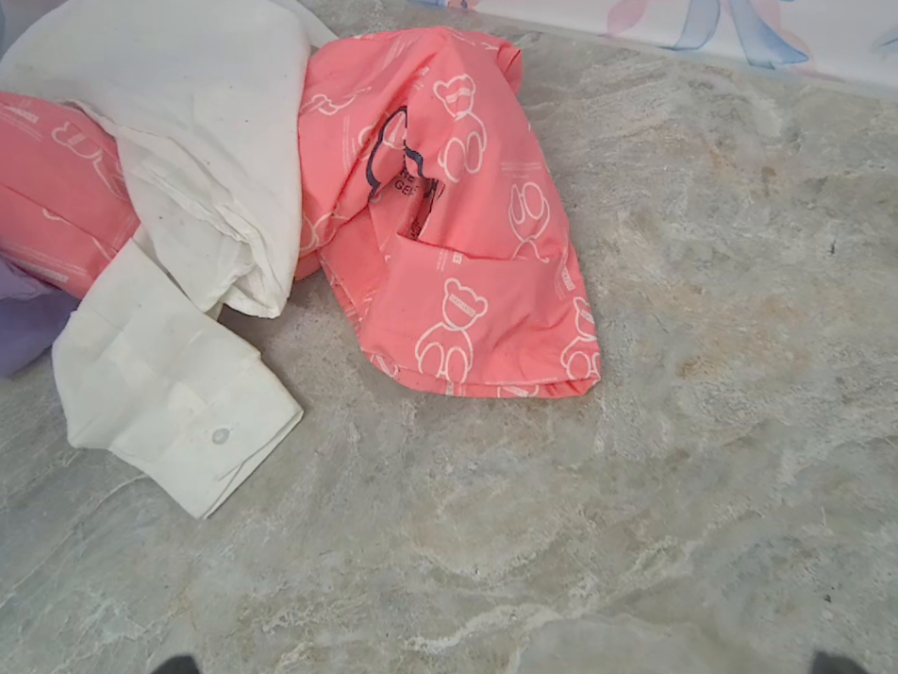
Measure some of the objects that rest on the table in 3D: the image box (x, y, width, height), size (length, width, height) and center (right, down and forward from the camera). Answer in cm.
pink printed garment: [297, 28, 304, 370], [25.7, 19.9, 13.8], [-0.9, -9.9, 45.4] cm

